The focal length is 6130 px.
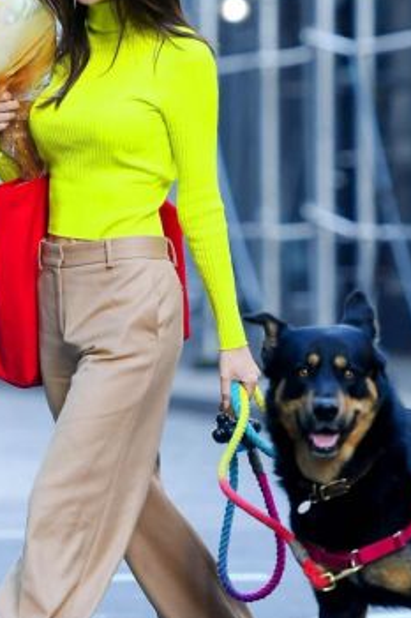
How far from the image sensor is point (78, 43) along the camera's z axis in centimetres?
1325

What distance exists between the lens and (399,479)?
43.1ft

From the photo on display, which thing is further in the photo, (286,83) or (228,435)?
(286,83)

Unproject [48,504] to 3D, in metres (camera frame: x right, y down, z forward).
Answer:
(-0.33, 0.41, 13.04)

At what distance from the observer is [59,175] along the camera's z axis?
13.2m

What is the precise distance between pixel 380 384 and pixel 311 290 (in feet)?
119

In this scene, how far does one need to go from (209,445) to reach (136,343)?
74.2ft

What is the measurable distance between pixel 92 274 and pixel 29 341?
0.85 ft

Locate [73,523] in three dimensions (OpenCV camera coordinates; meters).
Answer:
(-0.28, 0.46, 13.05)

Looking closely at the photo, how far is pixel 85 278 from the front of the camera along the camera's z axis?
518 inches

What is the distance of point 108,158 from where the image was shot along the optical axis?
1308 centimetres

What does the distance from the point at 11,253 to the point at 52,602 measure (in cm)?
82

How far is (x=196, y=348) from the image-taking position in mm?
49562

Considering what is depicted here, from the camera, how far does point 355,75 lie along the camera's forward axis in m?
46.3

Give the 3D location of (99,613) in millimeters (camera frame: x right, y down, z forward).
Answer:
(-349, 1003, 20200)

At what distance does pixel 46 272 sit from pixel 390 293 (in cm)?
3416

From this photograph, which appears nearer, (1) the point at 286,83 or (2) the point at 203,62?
(2) the point at 203,62

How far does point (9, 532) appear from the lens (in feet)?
84.4

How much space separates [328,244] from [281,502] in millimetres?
18701

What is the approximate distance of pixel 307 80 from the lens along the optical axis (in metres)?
51.6

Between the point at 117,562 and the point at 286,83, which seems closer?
the point at 117,562
